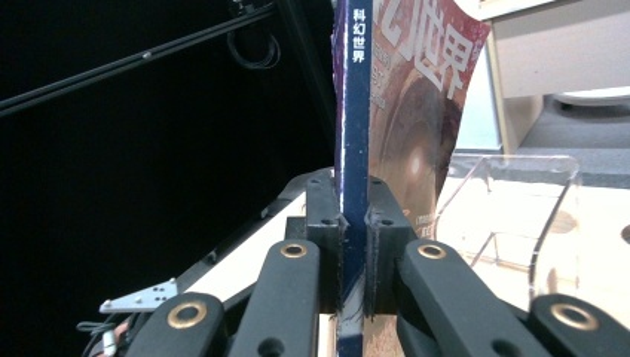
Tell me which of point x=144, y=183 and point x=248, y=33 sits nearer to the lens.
point x=144, y=183

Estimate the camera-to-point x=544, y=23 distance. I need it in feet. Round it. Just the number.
4

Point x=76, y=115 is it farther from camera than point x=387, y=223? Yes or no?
yes

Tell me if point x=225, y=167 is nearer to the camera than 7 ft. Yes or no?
yes

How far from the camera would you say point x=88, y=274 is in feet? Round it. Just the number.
4

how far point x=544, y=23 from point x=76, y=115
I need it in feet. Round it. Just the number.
6

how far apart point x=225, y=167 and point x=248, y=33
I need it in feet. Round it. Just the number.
2

